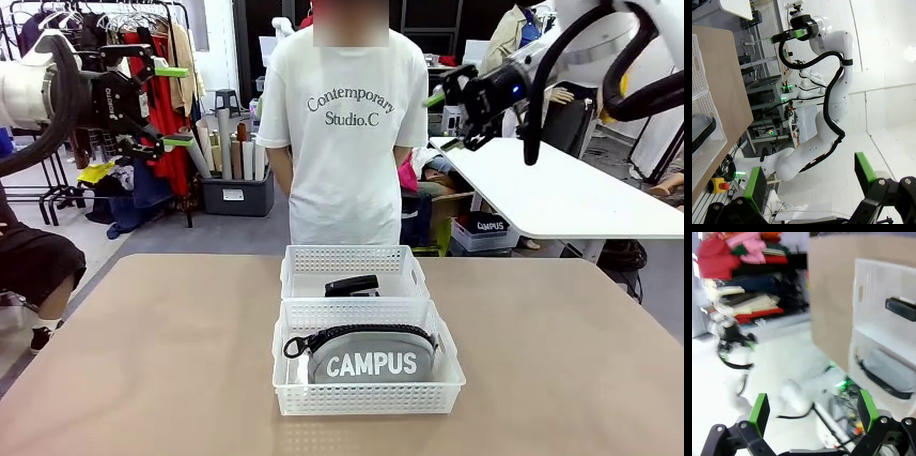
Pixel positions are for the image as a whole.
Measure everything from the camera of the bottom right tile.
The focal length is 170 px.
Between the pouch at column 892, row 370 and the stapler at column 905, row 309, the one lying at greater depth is the pouch.
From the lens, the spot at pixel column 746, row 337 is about six hundred one millimetres away.
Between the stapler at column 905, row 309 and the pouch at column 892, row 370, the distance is two hundred seven millimetres.
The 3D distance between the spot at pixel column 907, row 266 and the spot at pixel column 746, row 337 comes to five hundred seventy-two millimetres.
